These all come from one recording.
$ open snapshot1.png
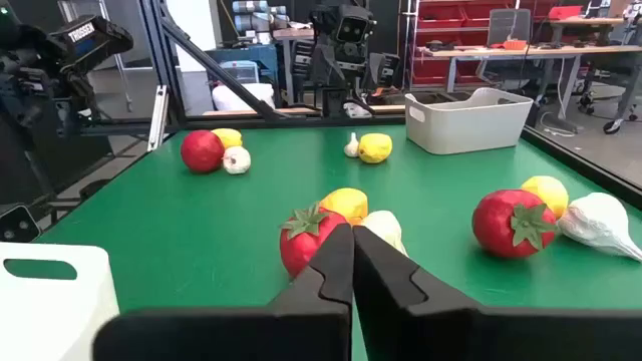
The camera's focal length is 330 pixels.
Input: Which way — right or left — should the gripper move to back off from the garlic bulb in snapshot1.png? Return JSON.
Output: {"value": "left"}
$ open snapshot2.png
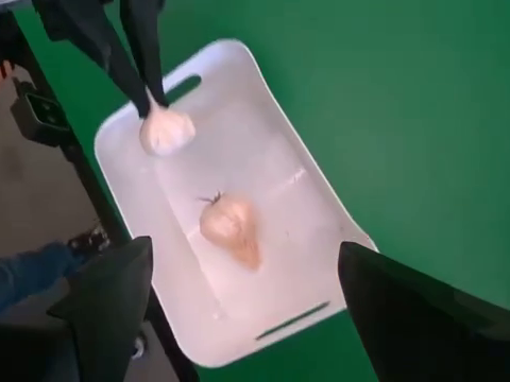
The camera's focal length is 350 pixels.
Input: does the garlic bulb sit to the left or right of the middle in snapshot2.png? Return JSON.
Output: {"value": "left"}
